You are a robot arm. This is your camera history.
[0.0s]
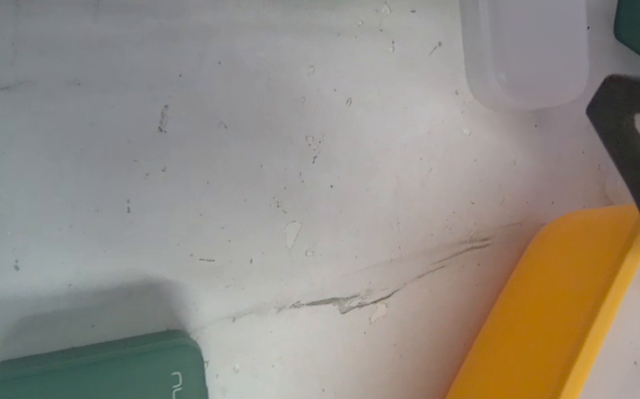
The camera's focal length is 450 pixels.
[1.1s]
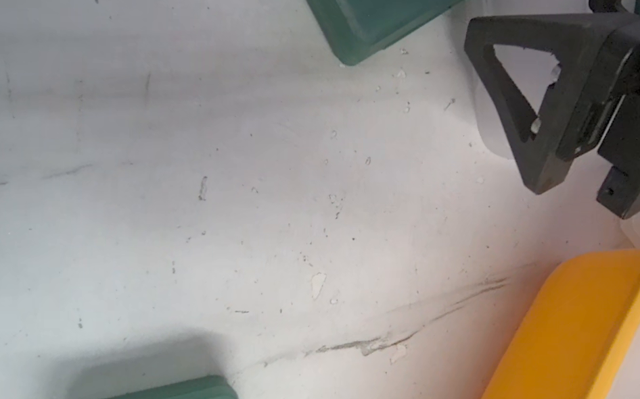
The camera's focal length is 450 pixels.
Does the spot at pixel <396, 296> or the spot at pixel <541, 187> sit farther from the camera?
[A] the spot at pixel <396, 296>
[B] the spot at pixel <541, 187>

A

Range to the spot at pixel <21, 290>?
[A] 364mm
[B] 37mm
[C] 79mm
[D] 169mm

D

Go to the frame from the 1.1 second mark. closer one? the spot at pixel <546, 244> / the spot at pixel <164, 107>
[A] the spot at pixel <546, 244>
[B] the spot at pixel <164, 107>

B

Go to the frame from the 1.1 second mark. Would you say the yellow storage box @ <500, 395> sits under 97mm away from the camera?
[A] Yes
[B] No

B

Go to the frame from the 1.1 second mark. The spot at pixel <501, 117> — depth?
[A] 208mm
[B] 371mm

A

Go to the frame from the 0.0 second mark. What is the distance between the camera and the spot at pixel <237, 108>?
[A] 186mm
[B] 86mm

A

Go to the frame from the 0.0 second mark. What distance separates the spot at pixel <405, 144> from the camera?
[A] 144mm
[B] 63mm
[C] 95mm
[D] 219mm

D

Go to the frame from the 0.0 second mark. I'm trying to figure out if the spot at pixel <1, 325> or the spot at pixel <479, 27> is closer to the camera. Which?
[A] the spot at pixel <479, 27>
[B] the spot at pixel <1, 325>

B

